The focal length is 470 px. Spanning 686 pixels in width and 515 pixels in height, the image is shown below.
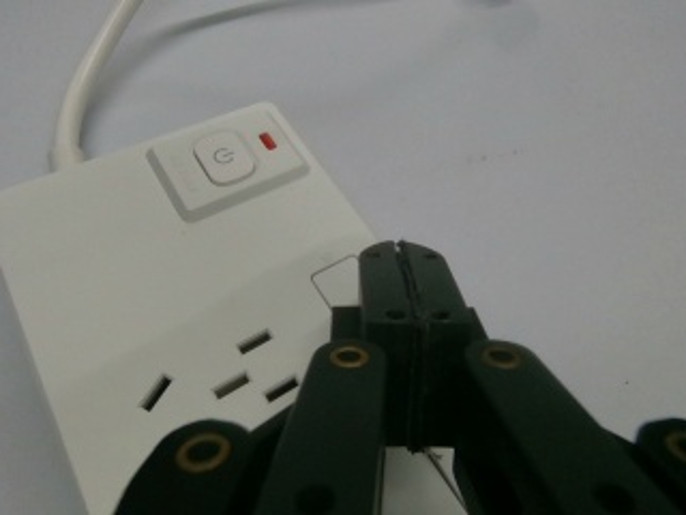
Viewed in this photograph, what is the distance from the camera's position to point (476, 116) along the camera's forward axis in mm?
192

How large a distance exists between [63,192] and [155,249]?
31 millimetres

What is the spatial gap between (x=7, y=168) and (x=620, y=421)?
20.7 cm

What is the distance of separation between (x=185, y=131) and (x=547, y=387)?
118mm

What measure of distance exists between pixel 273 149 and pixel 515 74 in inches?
5.27

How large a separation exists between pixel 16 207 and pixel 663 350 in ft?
0.634

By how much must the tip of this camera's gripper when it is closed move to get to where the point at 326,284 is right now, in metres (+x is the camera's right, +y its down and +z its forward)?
(-0.015, -0.001, 0.004)

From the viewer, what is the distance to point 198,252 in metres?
0.118

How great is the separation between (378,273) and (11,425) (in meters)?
0.101

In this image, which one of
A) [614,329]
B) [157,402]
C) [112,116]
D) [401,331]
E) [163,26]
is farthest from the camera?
[163,26]

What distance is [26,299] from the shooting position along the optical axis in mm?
107

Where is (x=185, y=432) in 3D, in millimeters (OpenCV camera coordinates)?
(-21, 23, 61)

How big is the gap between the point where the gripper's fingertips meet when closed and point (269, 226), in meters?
0.036

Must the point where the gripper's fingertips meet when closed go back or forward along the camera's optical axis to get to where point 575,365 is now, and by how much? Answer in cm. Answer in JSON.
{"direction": "forward", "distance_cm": 2.7}

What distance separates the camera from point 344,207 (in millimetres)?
131

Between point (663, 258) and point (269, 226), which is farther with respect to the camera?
point (663, 258)

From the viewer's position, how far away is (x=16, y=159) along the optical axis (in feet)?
0.511

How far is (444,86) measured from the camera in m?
0.199

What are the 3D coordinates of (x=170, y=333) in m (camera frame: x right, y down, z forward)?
(-0.039, 0.017, 0.107)

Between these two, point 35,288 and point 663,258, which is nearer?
point 35,288

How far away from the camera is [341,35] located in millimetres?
209

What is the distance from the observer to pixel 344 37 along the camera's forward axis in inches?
8.20

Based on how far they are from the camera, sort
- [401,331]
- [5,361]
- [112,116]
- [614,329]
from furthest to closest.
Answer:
[112,116], [614,329], [5,361], [401,331]

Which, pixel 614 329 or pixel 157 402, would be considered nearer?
pixel 157 402

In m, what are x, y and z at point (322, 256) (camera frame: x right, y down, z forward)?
(-0.005, 0.000, 0.121)

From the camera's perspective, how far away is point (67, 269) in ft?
0.367

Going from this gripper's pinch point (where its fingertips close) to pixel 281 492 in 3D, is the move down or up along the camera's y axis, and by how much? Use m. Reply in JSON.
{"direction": "down", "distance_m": 0.017}
